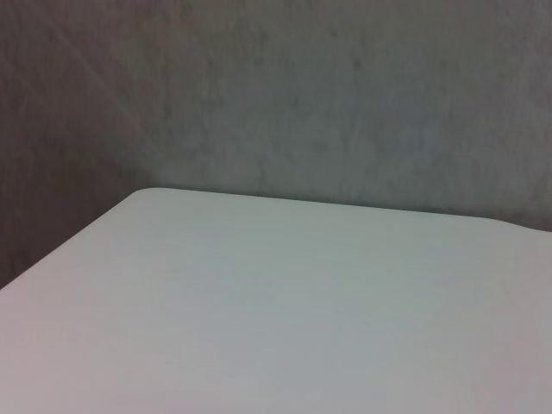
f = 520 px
Q: What's the spatial distance between the point at (266, 244) and the point at (275, 238) (inches)? Answer in JSON.
A: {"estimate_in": 0.6}
Q: How much distance separates the camera from the point at (141, 106) (inches)? Answer in JSON.
A: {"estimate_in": 22.3}
Q: how far apart the point at (423, 128) and the point at (542, 330)
[inches] Answer in JSON.
A: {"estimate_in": 9.7}
Q: Is the camera more than 9 in away from the point at (275, 238)? Answer in JSON.
A: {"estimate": true}
Q: Pick the nearer of the point at (510, 36) and the point at (542, 330). Answer in JSON.
A: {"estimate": "point at (542, 330)"}
